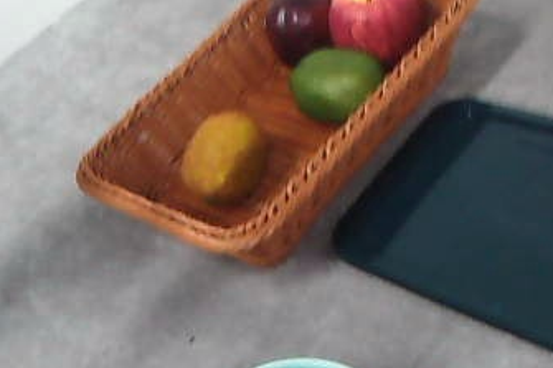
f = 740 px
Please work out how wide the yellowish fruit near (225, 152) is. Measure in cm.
5.6

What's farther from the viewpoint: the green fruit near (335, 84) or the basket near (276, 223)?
green fruit

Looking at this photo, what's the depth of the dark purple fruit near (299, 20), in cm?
57.9

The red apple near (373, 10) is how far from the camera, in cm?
53.5

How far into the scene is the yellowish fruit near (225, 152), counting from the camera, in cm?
51.3

